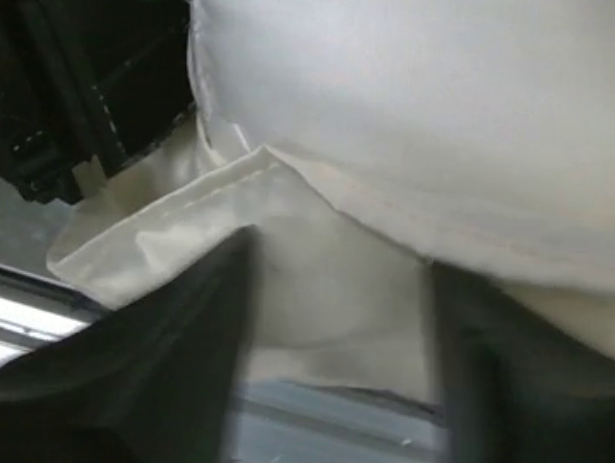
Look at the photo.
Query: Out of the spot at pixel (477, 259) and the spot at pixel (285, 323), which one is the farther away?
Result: The spot at pixel (285, 323)
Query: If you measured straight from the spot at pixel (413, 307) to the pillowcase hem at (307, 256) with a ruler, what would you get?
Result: 2.5 centimetres
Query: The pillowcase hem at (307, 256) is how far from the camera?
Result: 14.8 centimetres
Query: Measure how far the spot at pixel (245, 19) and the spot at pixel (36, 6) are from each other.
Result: 4.6 centimetres
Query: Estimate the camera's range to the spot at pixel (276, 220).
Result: 14.7 centimetres
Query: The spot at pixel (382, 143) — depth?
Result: 13.9 centimetres
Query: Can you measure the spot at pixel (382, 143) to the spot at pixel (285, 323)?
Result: 4.7 centimetres
